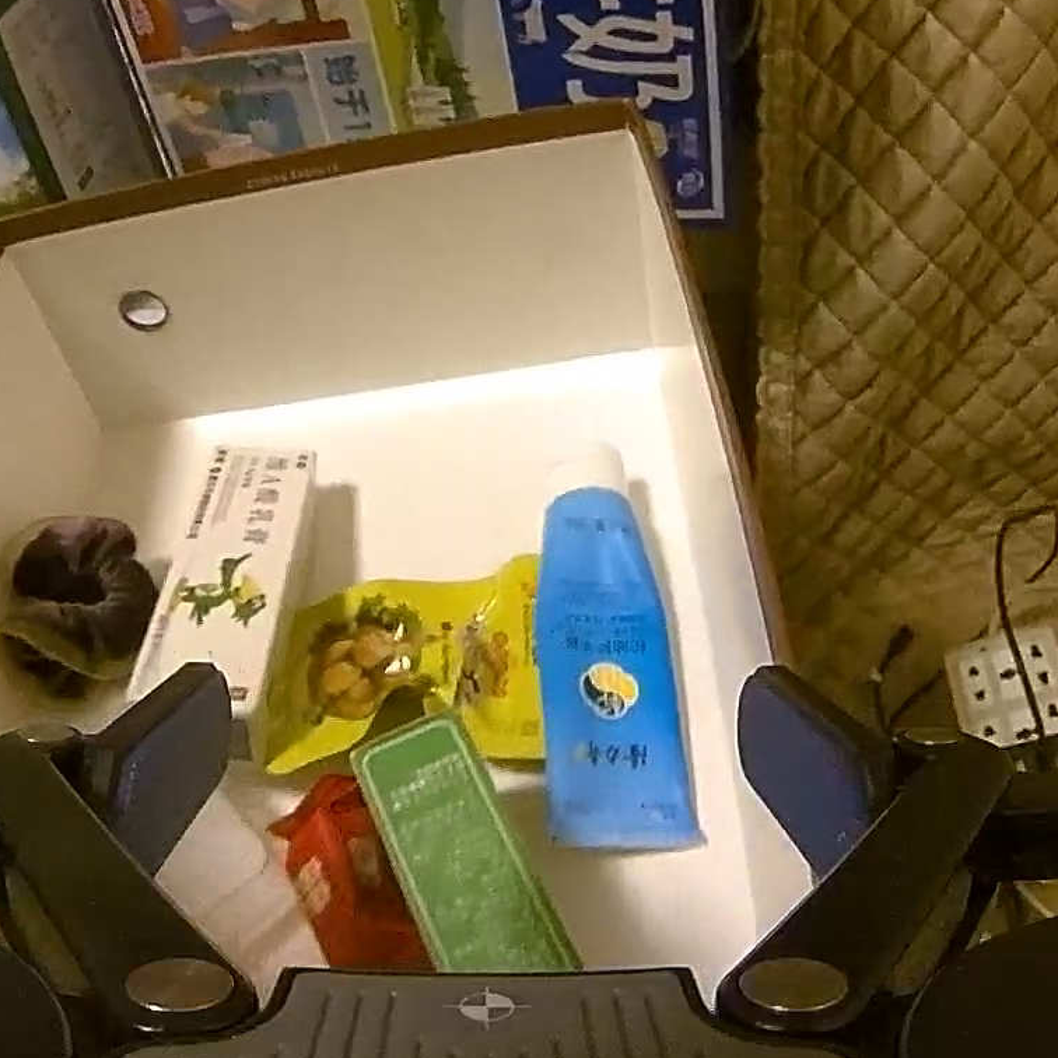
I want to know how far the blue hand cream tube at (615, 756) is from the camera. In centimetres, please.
29.5 cm from the camera.
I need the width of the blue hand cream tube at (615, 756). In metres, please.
roughly 0.042 m
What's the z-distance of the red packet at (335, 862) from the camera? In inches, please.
Approximately 10.2 in.
